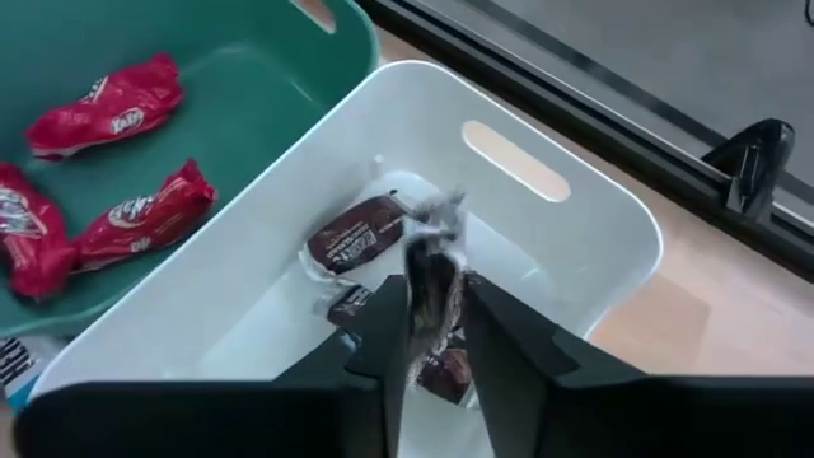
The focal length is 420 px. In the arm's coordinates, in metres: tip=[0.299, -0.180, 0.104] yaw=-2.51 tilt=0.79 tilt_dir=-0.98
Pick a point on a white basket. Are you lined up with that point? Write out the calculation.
White basket: at (216, 319)
Going straight down, the gripper lands at: (416, 355)
Error right in the image ≈ -0.092 m
Error up in the image ≈ 0.012 m
Image right, in the arm's axes = (cos(yaw), sin(yaw)) = (cos(-2.51), sin(-2.51)) = (-0.807, -0.590)
Image up, in the arm's axes = (-sin(yaw), cos(yaw)) = (0.590, -0.807)
Move = error right * image right + error up * image up = -0.092 * (-0.807, -0.590) + 0.012 * (0.590, -0.807) = (0.081, 0.045) m
Goal = tip + move = (0.299, -0.180) + (0.081, 0.045) = (0.380, -0.135) m
Length of the move = sqrt(0.081^2 + 0.045^2) = 0.093 m
Lined up (within 0.02 m)? 0.093 >= 0.02, so no
